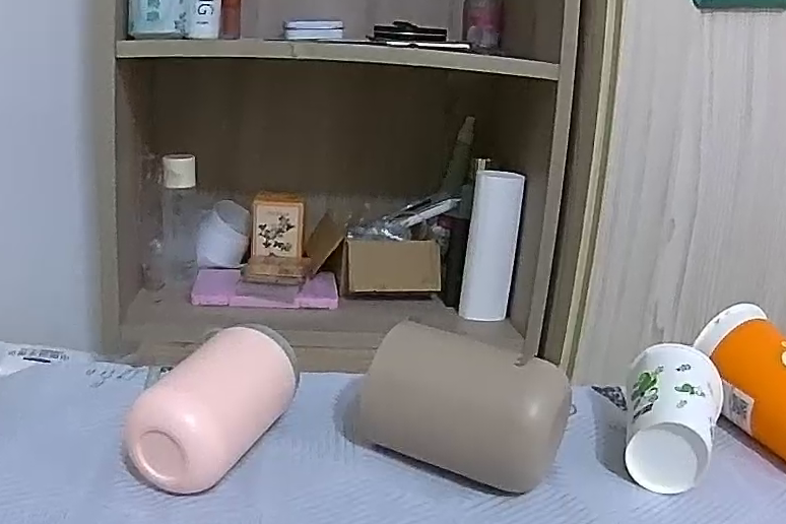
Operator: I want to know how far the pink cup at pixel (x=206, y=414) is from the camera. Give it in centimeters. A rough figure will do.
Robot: 38 cm
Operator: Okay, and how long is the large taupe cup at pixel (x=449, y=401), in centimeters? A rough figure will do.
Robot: 11 cm
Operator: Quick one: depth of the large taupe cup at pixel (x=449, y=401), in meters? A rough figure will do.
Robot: 0.40 m
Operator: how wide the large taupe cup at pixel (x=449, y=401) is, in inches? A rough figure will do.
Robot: 3 in
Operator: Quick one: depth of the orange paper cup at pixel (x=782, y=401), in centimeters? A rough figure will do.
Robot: 44 cm
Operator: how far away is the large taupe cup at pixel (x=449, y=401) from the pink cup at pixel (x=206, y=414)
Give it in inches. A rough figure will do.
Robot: 5 in
